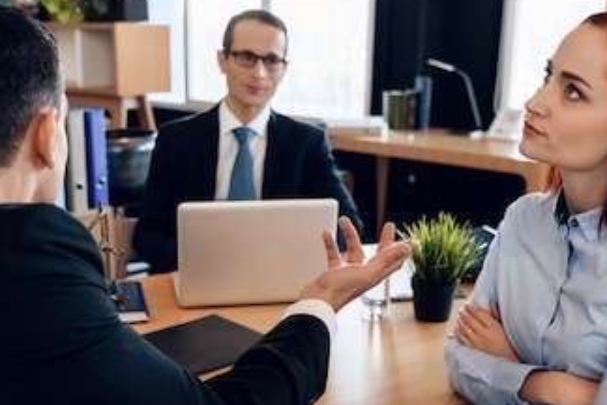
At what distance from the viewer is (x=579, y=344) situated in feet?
4.32

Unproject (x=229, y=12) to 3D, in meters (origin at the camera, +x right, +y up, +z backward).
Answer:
(-0.55, 1.40, -6.31)

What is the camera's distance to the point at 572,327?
133 centimetres

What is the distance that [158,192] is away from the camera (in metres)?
2.57

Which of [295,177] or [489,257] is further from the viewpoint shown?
[295,177]

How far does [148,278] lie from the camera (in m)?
2.03

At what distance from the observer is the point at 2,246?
78cm

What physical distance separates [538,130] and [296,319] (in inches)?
20.2

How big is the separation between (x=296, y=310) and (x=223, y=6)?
5.40m

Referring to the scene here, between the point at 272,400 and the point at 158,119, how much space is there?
238 inches

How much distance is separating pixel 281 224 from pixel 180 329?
1.03ft

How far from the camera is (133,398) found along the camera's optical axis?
2.72ft

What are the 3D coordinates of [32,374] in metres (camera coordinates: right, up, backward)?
(-0.26, -0.16, -0.77)

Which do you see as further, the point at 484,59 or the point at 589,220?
the point at 484,59

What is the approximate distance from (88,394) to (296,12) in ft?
17.4

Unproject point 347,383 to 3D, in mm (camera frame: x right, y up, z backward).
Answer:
(78, -322, -1473)

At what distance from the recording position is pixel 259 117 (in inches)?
104

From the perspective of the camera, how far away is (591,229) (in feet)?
4.46

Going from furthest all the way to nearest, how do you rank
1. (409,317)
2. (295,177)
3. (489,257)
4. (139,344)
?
(295,177) > (409,317) > (489,257) > (139,344)

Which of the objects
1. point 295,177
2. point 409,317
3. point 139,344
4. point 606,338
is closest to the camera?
point 139,344

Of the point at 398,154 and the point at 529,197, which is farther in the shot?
the point at 398,154

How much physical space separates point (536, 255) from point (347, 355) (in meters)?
0.41

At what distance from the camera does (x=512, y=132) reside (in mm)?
4453
